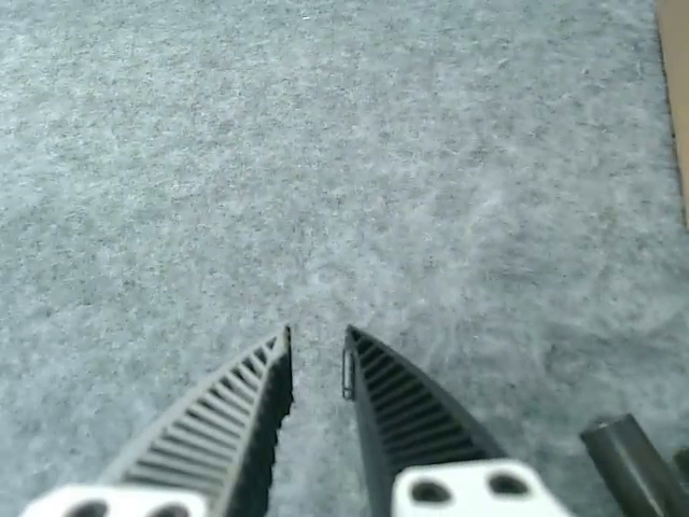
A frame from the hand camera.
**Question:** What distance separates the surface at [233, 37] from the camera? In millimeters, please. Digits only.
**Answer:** 233

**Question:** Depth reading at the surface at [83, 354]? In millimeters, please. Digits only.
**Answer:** 180

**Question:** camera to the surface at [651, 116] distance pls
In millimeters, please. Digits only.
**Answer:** 197

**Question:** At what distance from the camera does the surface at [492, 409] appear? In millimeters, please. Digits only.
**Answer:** 157

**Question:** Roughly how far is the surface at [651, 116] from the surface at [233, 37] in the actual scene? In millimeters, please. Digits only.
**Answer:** 188

